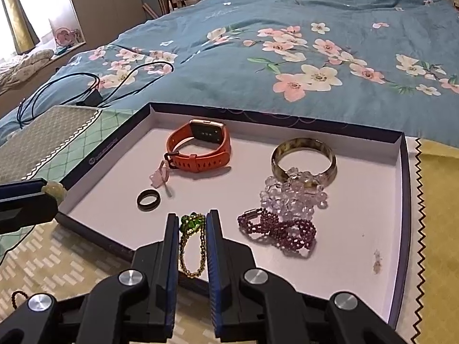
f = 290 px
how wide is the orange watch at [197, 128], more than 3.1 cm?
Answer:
yep
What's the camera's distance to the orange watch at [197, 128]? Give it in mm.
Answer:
About 319 mm from the camera.
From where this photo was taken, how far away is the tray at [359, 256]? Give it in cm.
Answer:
Somewhere near 17.5 cm.
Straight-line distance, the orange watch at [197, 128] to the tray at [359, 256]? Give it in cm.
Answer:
My estimate is 20.8 cm.
